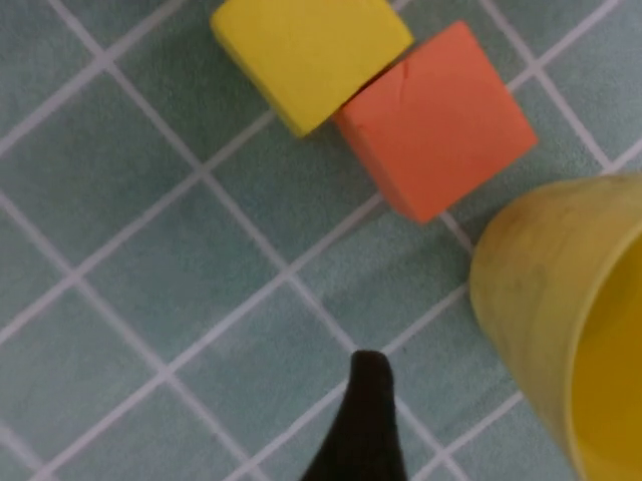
Query: Need depth of the spot at (203, 456) from the camera.
Result: 8.2 inches
Query: What's the length of the vector from the spot at (379, 201) to the spot at (39, 354)?
Result: 4.8 inches
Query: How far away from the viewer does the spot at (334, 295) sit?
Result: 8.2 inches
Query: For the log: distance between the spot at (203, 456) and the spot at (334, 295)?
Result: 2.8 inches
Query: quick q: the spot at (181, 110) under 3.1 inches from the cam? (Y/N)
Result: N
Query: Give the 3D distance separating the spot at (480, 121) and the spot at (181, 110).
Result: 3.7 inches
Query: What's the distance from my viewpoint to the spot at (433, 192)?
Result: 6.4 inches
